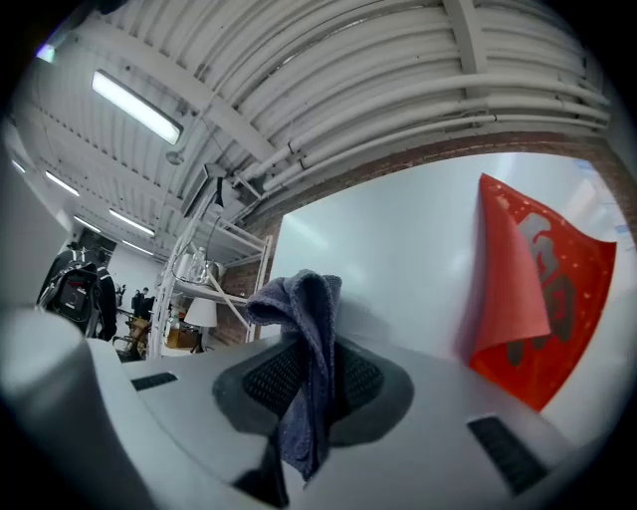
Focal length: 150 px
Could you estimate how far pixel (416, 218) is from the camera in cm? Round it. Tell me briefly.
=> Roughly 12 centimeters.
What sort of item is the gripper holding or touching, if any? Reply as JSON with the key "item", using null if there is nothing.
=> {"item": "cloth"}
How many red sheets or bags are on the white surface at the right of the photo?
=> Just one
What is the distance between the spot at (398, 248) and pixel (416, 218), measured point to point in cm? Round it. Tell me briefly.
=> Looks like 3 centimeters.
Checking: how far is pixel (247, 153) from my camera right now in cm? Round it. Tell me briefly.
=> Maybe 138 centimeters.
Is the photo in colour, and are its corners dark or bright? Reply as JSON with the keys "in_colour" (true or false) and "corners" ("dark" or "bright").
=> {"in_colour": true, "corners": "dark"}
Which is farther out, pixel (254, 223) or pixel (387, 274)? Tell me briefly.
=> Pixel (254, 223) lies farther out.
